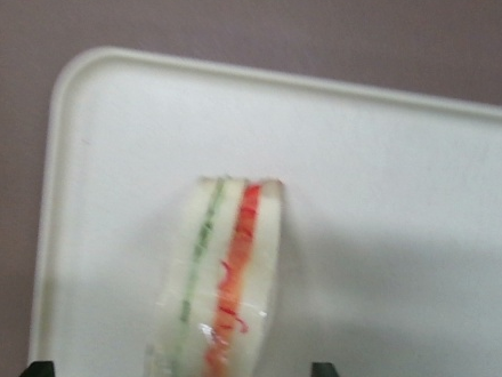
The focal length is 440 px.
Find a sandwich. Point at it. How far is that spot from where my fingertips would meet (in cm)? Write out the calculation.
Where the fingertips would meet: at (187, 369), depth ≈ 16.3 cm
Sandwich: at (215, 325), depth ≈ 19.3 cm
Forward = object depth - fingertip depth = 19.3 - 16.3 = 3.0 cm
Right of the fingertips ≈ 1.0 cm
Down from the fingertips ≈ -1.0 cm
Total distance = sqrt(forward^2 + right^2 + down^2) = sqrt(3.0^2 + 1.0^2 + (-1.0)^2) = 3.3 cm
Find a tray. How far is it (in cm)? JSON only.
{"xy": [399, 234], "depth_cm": 24.0}
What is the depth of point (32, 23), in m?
0.253
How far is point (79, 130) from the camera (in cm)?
25.5
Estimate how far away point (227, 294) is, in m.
0.193
